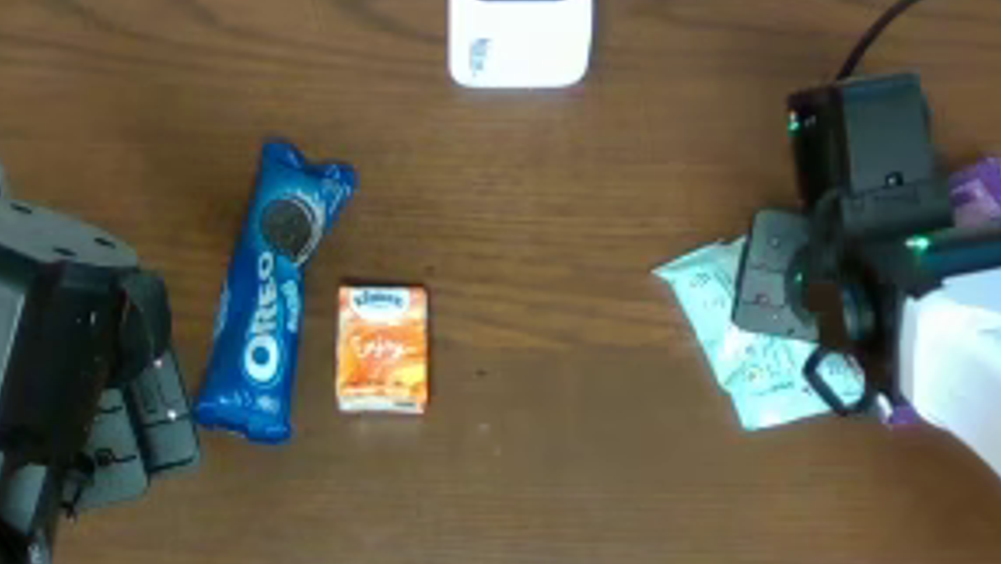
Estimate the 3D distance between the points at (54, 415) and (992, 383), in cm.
34.7
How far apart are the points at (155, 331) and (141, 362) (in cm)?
1.3
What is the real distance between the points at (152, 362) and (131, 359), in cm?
0.9
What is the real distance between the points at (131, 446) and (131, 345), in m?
0.039
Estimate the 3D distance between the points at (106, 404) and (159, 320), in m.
0.039
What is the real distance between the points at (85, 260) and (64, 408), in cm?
4.4
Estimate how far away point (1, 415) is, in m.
0.429
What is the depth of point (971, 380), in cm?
60.7
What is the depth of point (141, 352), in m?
0.575
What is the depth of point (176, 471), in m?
0.586
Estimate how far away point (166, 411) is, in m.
0.578
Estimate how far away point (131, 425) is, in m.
0.556
